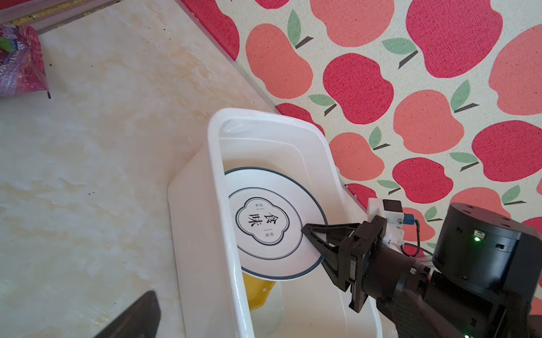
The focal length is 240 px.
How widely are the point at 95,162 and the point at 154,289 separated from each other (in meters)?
0.181

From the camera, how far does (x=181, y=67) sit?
1.588 feet

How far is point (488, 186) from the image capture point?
0.643 metres

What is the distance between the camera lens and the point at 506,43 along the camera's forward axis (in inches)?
17.14

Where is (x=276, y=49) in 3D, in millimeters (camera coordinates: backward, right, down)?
(-573, 14, -268)

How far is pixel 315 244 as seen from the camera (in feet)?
0.982

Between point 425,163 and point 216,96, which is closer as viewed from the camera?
point 216,96

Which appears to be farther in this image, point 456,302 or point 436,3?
point 436,3

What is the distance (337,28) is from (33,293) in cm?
60.9

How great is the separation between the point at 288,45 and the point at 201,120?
26.6cm

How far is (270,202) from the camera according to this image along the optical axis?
1.124 ft

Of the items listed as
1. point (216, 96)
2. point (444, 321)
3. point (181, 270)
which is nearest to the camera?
point (444, 321)

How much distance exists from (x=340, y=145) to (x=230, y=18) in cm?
42.1

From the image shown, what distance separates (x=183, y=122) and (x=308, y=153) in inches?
9.19

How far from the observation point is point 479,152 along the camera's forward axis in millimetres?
590

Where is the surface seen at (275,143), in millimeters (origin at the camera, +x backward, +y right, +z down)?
(-394, 9, -39)

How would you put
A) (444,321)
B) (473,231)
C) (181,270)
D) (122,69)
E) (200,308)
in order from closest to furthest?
(444,321)
(473,231)
(200,308)
(181,270)
(122,69)

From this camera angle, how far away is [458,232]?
0.635 ft

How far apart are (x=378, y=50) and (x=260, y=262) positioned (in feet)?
1.552

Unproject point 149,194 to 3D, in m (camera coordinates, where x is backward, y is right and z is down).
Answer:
(-0.372, -0.180, 0.036)

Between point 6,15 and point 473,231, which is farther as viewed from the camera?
point 6,15

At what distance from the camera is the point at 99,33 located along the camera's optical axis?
15.61 inches

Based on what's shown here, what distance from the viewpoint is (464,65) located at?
479mm
